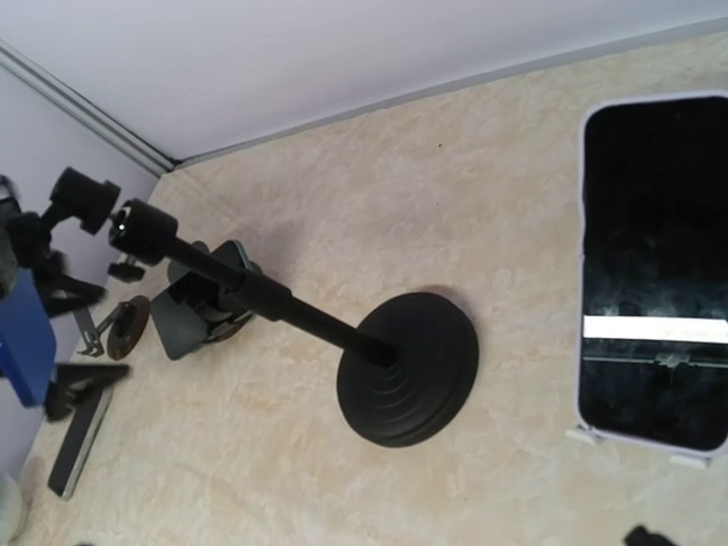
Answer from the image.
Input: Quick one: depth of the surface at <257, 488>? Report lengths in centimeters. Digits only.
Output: 44
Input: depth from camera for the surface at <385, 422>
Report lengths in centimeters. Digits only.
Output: 37
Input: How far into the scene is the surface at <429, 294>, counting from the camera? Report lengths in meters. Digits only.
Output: 0.41
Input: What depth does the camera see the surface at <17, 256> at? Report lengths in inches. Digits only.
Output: 9
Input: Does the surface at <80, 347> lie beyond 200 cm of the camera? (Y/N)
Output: N.
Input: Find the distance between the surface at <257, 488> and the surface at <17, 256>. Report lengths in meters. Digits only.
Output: 0.29
